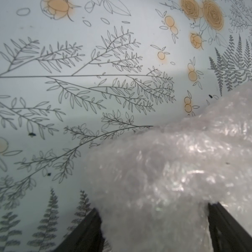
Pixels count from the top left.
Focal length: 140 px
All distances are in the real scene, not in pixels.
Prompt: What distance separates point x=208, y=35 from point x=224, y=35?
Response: 0.032 m

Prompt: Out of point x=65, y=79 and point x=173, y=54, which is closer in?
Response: point x=65, y=79

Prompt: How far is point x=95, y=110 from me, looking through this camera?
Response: 0.118 m

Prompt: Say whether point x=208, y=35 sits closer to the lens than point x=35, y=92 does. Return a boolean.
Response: false

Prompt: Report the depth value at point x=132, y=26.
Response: 0.134 m

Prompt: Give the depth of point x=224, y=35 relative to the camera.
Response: 0.171 m

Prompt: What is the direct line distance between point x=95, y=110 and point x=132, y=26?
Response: 0.083 m

